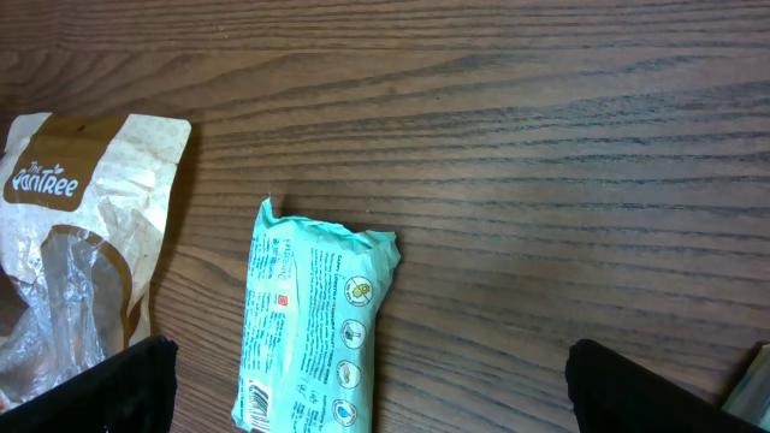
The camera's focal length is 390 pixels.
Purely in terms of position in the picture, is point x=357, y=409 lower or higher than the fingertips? lower
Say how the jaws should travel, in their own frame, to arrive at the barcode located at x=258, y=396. left 6.1 centimetres / down 9.0 centimetres / forward 6.5 centimetres
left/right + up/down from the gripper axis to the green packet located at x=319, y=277 left 2.8 centimetres / down 2.7 centimetres
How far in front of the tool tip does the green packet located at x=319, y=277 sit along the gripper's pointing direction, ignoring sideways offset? 7.6 centimetres
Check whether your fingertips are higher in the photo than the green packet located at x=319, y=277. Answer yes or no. no
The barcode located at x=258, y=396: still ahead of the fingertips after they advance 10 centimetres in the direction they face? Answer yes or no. no
